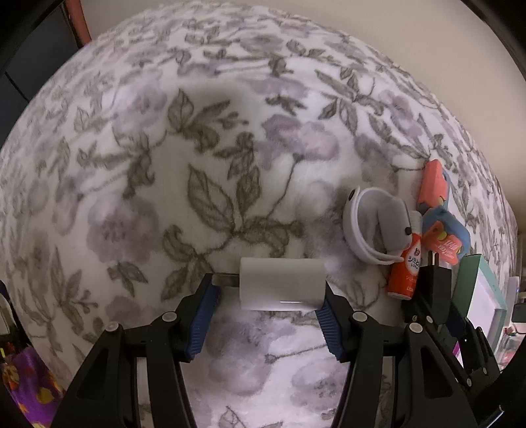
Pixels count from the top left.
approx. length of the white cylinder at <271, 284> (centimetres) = 4.2
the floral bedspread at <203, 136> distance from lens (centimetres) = 14.8
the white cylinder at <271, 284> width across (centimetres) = 2.7
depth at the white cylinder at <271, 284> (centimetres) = 9.7
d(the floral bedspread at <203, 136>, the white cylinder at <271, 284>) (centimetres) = 12.6
